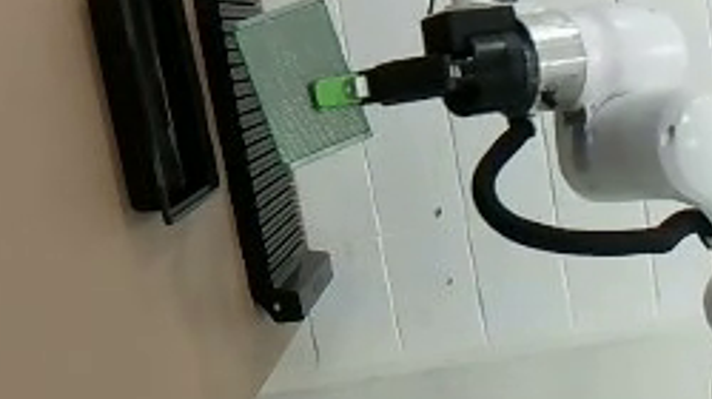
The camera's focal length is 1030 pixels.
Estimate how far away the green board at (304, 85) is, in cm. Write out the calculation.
Actual size ≈ 11.1 cm
Edges: (276, 11), (328, 150)
Size in the image = sqrt((328 - 276)^2 + (150 - 11)^2) = 148 px
Depth = focal length * actual size / size in the image = 1030 * 11.1 / 148 = 77.2 cm
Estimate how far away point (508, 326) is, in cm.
220.3
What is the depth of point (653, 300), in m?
2.150
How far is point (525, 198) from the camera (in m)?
2.123
